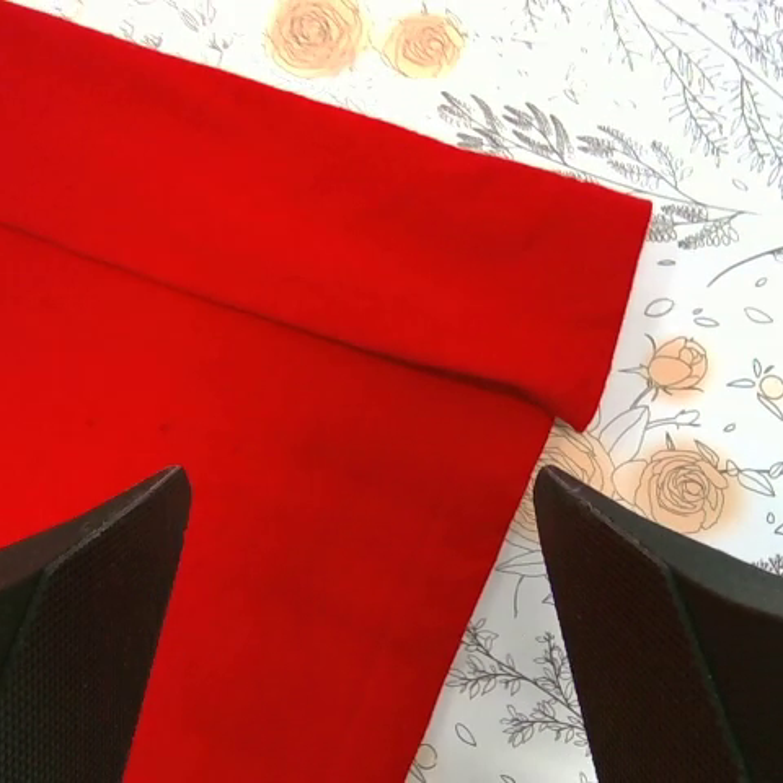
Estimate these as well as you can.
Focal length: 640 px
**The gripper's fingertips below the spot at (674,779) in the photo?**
no

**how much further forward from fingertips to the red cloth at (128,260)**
3.9 in

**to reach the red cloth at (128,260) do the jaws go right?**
no

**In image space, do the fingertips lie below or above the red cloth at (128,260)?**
below

